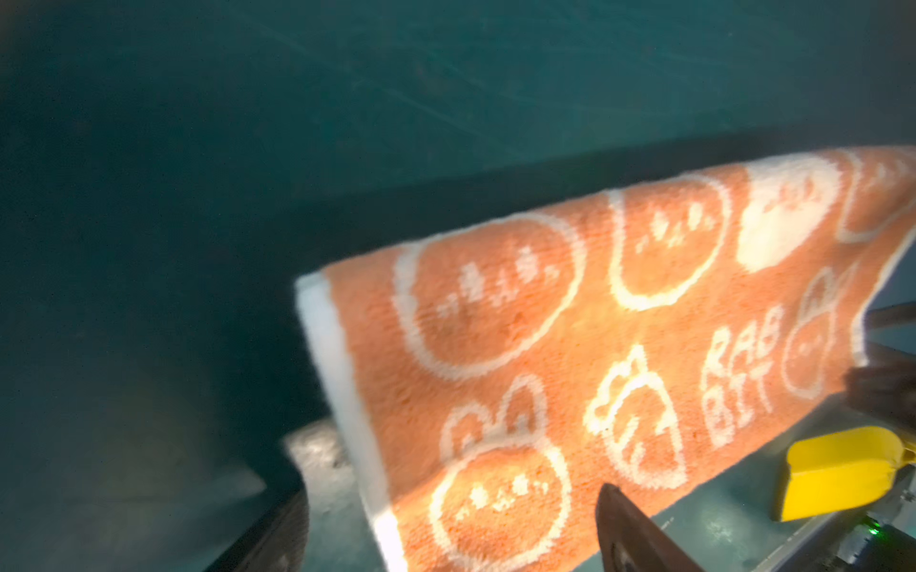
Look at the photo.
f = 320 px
Would a gripper starting at the right edge of the image have more or less risk of hitting the yellow toy shovel than one at the left edge?
Answer: more
If the photo were rotated a quarter turn counterclockwise, would the yellow toy shovel end up nearer the top or bottom?
Answer: top
